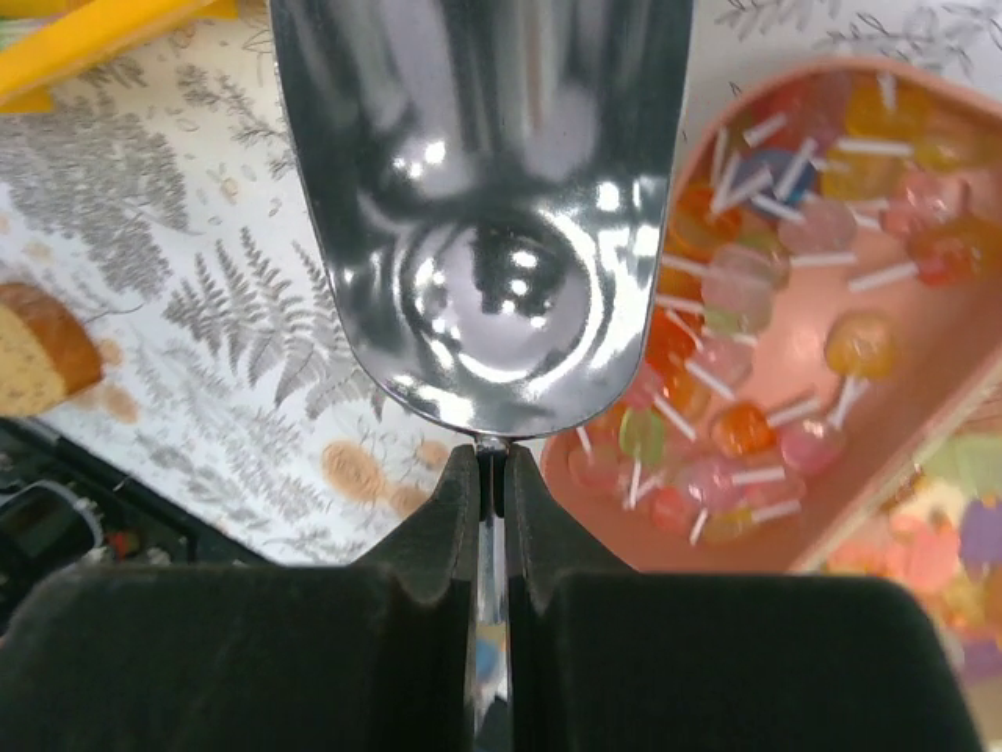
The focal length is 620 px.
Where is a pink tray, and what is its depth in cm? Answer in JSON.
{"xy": [947, 325], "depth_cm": 19.4}
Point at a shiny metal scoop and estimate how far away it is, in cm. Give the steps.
Pixel: (486, 141)
Opposite edges: (313, 219), (663, 219)
Size in pixels = 663 − 313 = 350 px
True size ≈ 5.7 cm
Distance = focal length × true size / size in pixels = 620 × 5.7 / 350 = 10.1 cm
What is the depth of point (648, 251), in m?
0.10
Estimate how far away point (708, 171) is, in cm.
18.4
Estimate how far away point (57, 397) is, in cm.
37.3
